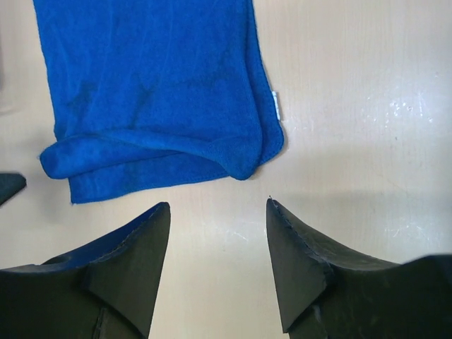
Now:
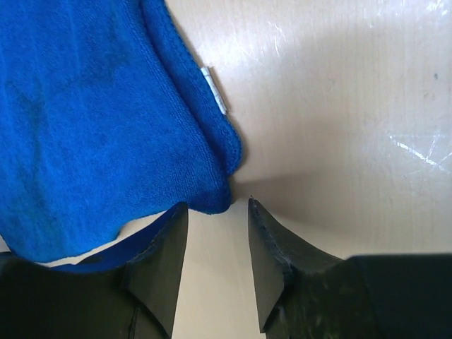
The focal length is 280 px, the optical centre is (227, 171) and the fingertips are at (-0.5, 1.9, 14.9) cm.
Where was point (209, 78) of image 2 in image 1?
[275, 98]
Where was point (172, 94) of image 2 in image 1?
[251, 101]
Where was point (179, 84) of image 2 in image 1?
[257, 98]
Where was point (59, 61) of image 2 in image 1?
[179, 68]
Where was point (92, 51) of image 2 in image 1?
[206, 68]
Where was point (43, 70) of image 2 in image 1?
[166, 72]
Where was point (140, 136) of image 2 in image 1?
[217, 124]
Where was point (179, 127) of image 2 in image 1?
[249, 121]
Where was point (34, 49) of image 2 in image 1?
[166, 58]
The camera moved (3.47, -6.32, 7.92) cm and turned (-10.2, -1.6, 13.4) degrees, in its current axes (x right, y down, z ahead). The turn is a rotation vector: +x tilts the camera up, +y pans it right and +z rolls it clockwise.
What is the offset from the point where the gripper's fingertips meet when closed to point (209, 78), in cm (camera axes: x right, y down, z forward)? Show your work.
Match in image 1: (275, 98)
Lens distortion: small
Corrected for the turn = (275, 98) rotated by (10.2, 1.6, -13.4) degrees = (261, 30)
Shift in x = 261 - 209 = 52 px
Pixels from centre = 261 - 227 = 34 px
Depth = (focal length * move right - pixels from centre * move ahead) / shift = (280 * 3.47 - 34 * 7.92) / 52 = (971.6 - 269.28) / 52 = 702.32 / 52 = 13.5 cm
Right of the camera = (x - centre x) * depth / focal length = (209 - 227) * 13.5 / 280 = -0.9 cm
Down from the camera = (y - centre y) * depth / focal length = (78 - 171) * 13.5 / 280 = -4.5 cm
Offset = (right, down, depth) - fingertips = (-0.9, -4.5, 13.5) - (-0.5, 1.9, 14.9) = (-0.4, -6.4, -1.4) cm
If I closed now, would that point be between the fingertips? no
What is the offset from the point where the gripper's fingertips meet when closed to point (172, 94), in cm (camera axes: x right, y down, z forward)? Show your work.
Match in image 1: (251, 101)
Lens distortion: small
Corrected for the turn = (251, 101) rotated by (10.2, 1.6, -13.4) degrees = (237, 40)
Shift in x = 237 - 172 = 65 px
Pixels from centre = 237 - 227 = 10 px
Depth = (focal length * move right - pixels from centre * move ahead) / shift = (280 * 3.47 - 10 * 7.92) / 65 = (971.6 - 79.2) / 65 = 892.4 / 65 = 13.7 cm
Right of the camera = (x - centre x) * depth / focal length = (172 - 227) * 13.7 / 280 = -2.7 cm
Down from the camera = (y - centre y) * depth / focal length = (94 - 171) * 13.7 / 280 = -3.8 cm
Offset = (right, down, depth) - fingertips = (-2.7, -3.8, 13.7) - (-0.5, 1.9, 14.9) = (-2.2, -5.7, -1.2) cm
If I closed now, would that point be between the fingertips? no
